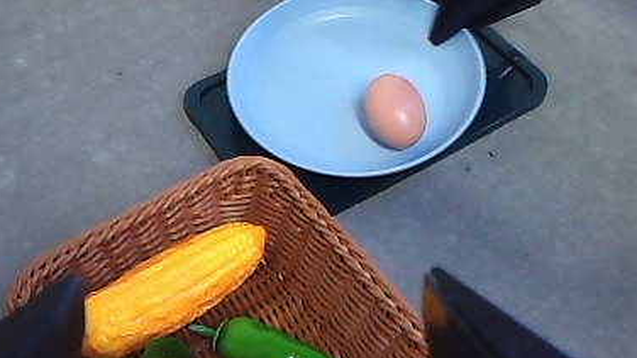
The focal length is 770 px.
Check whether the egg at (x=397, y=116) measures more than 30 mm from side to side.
Yes
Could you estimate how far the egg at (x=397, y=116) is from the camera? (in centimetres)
59.1
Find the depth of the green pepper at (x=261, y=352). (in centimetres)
45.1
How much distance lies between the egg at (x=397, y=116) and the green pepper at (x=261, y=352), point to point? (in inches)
8.7
